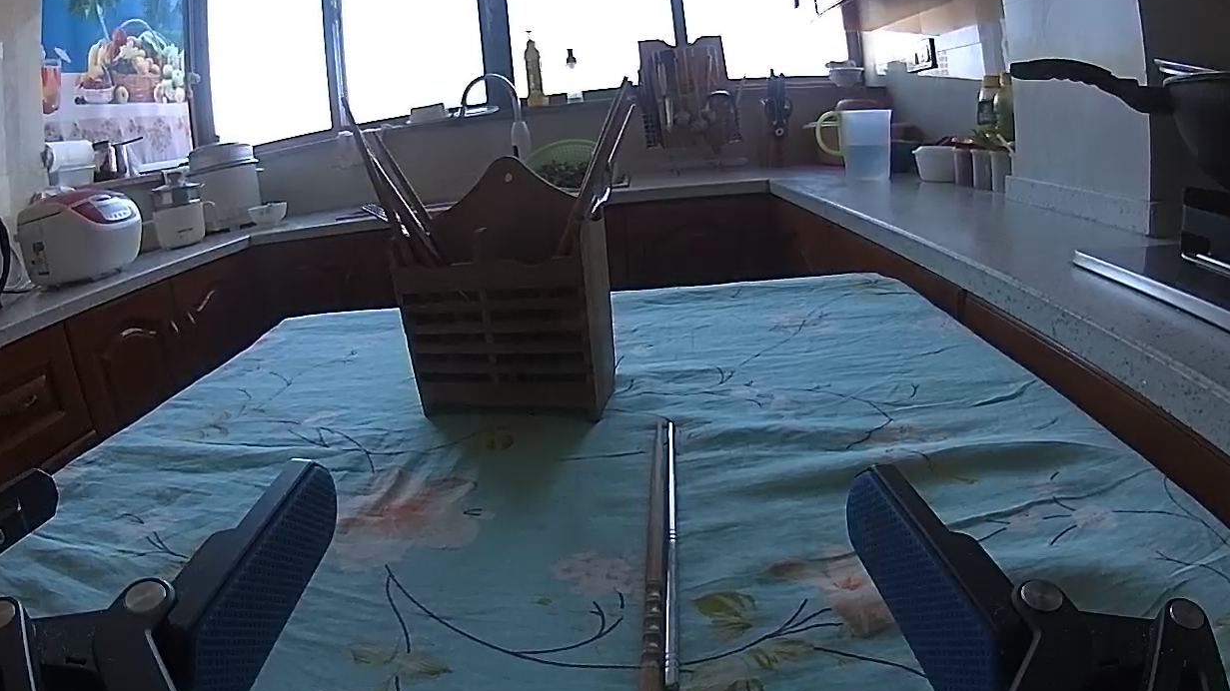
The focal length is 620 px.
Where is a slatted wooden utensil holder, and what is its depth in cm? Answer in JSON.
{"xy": [511, 325], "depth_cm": 42.9}
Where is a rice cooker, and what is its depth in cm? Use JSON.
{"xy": [72, 235], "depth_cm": 102.8}
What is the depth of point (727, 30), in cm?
204.2
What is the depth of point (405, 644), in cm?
22.4
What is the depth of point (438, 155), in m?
2.03
